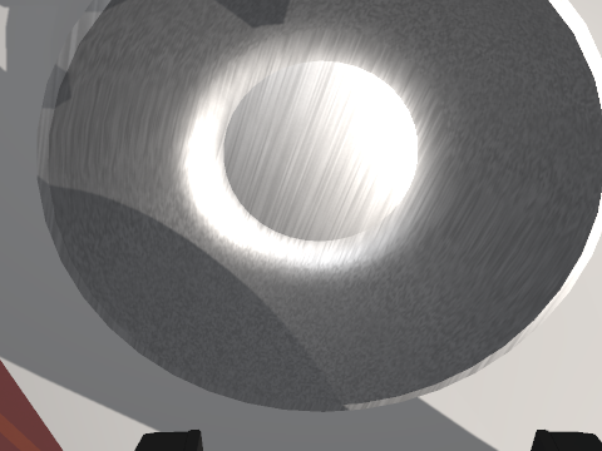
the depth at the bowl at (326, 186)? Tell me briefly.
7.5 inches or so.
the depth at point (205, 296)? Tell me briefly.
7.7 inches or so.
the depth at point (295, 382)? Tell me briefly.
7.6 inches or so.
